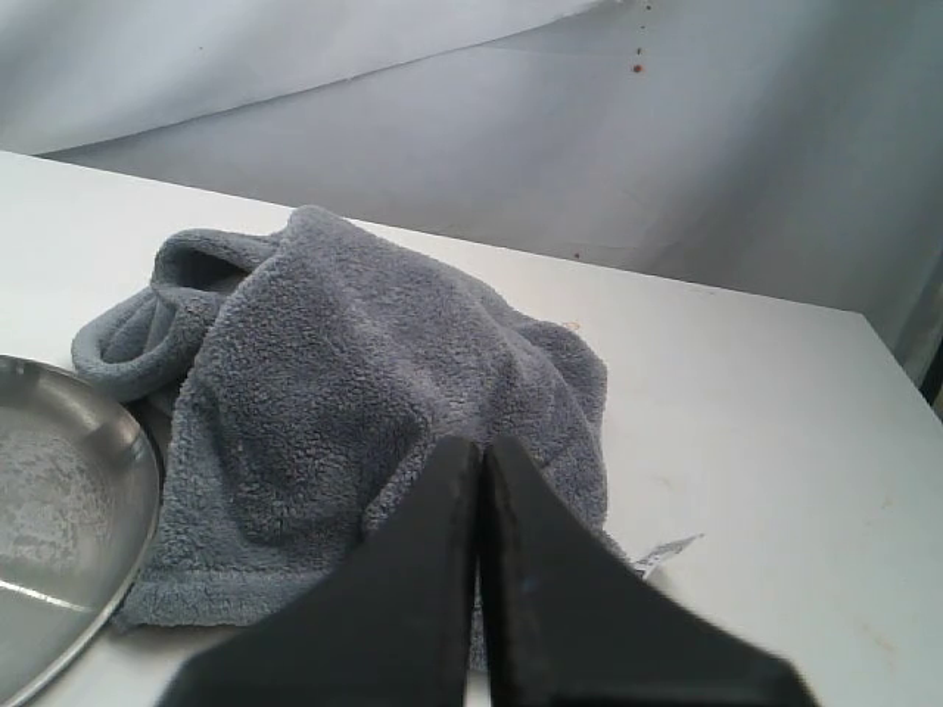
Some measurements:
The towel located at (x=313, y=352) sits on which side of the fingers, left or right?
left
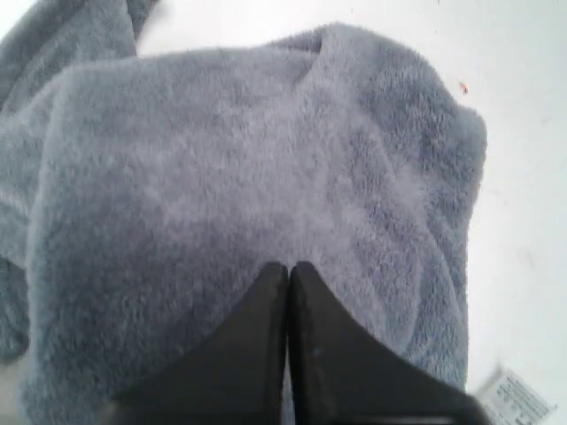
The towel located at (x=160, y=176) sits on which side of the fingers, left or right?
left
